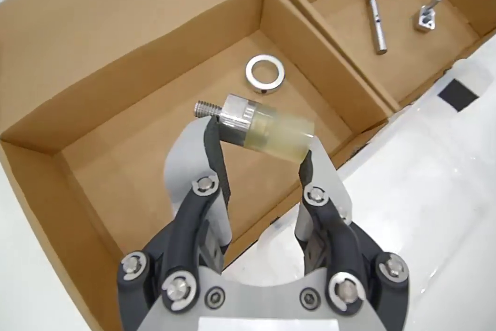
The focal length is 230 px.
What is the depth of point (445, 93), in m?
0.261
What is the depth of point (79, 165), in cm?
23.8
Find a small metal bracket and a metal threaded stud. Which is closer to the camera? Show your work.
Small metal bracket: pixel (425, 19), depth ~ 33.9 cm
Metal threaded stud: pixel (255, 124), depth ~ 12.2 cm
Compare the depths: 12.2 < 33.9
Closer to the camera: metal threaded stud
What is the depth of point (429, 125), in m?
0.307
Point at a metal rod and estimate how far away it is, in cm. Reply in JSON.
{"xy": [373, 13], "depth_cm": 33.5}
